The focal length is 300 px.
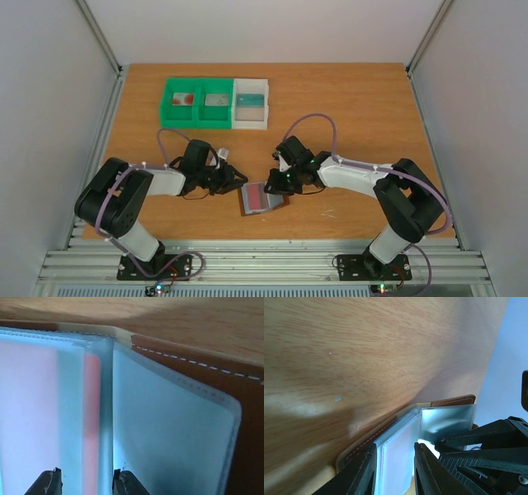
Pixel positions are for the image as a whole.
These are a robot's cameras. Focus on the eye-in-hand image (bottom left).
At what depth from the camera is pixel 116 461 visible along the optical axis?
11.7 cm

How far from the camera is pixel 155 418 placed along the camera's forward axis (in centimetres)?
9.6

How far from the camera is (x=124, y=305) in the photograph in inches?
4.12

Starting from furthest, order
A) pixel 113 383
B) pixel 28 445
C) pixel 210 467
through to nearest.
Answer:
1. pixel 28 445
2. pixel 113 383
3. pixel 210 467

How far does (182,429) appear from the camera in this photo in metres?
0.09

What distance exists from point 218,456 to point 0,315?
109mm

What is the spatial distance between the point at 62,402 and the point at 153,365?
3.8cm

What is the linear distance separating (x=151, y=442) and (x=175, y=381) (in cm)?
2.1

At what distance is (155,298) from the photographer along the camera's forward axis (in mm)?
100

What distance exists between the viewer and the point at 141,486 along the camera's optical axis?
8.1 cm

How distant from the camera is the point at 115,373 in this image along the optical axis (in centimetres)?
10.5

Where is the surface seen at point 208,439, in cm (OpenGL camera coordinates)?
(2.0, -1.1, -8.4)

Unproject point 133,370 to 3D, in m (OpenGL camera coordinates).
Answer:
(0.000, 0.008, -0.099)

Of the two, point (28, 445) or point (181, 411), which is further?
point (28, 445)

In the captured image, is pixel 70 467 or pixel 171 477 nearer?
pixel 171 477

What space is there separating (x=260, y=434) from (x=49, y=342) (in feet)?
0.25

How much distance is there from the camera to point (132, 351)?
106 mm
